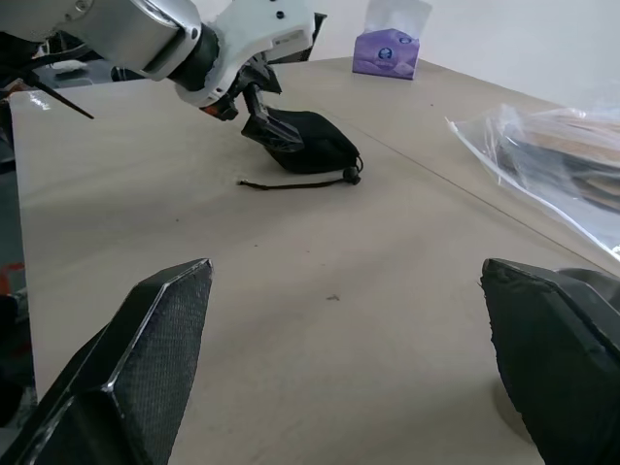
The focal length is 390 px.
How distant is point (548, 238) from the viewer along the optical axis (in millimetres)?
334

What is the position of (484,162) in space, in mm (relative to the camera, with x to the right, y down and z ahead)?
(203, -81, 447)

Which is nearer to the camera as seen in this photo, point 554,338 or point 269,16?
point 554,338

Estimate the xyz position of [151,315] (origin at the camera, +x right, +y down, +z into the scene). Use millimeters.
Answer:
(-28, 15, 67)

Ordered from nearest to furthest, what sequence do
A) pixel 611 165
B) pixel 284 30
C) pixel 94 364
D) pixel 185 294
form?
pixel 94 364, pixel 185 294, pixel 284 30, pixel 611 165

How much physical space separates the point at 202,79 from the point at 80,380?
28.2 cm

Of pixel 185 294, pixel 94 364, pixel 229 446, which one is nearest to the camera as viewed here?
pixel 94 364

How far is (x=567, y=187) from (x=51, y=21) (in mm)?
474

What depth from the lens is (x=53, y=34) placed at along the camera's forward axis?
0.781 ft

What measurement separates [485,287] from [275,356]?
0.489ft

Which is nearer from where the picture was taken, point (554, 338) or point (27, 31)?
point (554, 338)

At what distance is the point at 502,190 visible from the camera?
0.397 m

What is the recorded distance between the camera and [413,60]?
0.741 metres

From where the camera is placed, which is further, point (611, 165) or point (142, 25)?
point (611, 165)

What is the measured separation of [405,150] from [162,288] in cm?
42.8

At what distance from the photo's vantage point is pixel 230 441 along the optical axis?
0.597 ft

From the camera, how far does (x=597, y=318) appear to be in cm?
6.5

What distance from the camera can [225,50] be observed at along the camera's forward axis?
290mm

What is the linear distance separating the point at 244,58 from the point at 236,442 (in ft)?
0.849

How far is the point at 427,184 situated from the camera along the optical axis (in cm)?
39.8

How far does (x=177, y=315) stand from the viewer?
0.256 ft

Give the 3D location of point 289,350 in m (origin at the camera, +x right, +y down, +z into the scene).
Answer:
(-0.012, 0.070, 0.224)

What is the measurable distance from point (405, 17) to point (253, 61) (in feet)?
1.930
